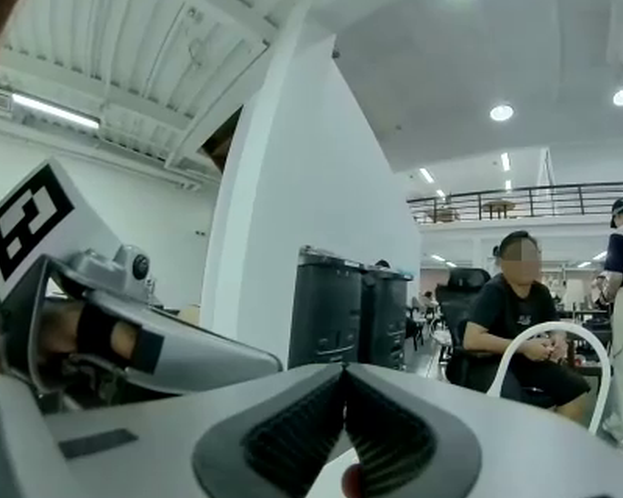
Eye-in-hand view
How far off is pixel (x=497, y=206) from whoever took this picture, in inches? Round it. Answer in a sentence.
In this image, the depth of pixel (x=497, y=206) is roughly 198 in.
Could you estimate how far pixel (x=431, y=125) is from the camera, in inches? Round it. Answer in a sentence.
The camera sees pixel (x=431, y=125) at a depth of 212 in.
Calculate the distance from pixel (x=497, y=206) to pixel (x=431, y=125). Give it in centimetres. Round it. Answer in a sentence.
A straight line from pixel (x=497, y=206) to pixel (x=431, y=125) would be 283 cm long.
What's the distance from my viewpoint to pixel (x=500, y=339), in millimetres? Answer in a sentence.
Relative to the camera, pixel (x=500, y=339) sits at a depth of 771 mm.
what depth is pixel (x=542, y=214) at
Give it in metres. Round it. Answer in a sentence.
In this image, the depth of pixel (x=542, y=214) is roughly 4.05 m.
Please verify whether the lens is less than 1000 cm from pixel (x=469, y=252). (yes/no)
Yes
